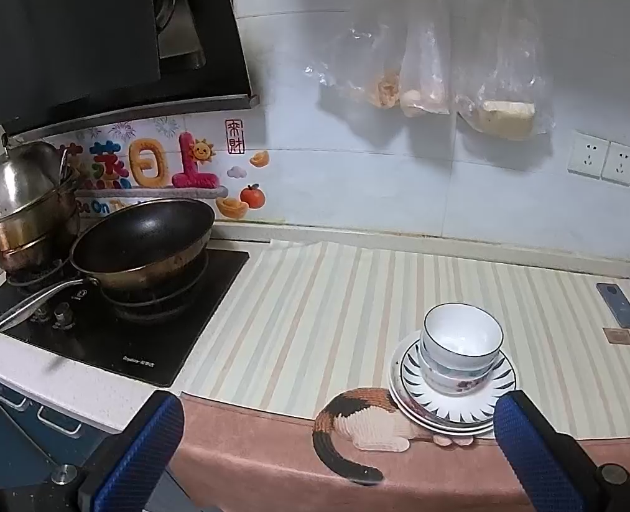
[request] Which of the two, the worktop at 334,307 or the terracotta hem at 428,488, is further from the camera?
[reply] The worktop sits farther back.
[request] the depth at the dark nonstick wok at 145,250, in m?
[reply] The depth is 0.80m.
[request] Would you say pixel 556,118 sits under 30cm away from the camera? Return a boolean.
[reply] false
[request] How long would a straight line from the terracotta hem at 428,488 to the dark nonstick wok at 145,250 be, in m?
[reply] That's roughly 0.72m.
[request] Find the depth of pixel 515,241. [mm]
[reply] Around 806mm.
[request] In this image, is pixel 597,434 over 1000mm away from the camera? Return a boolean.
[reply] false
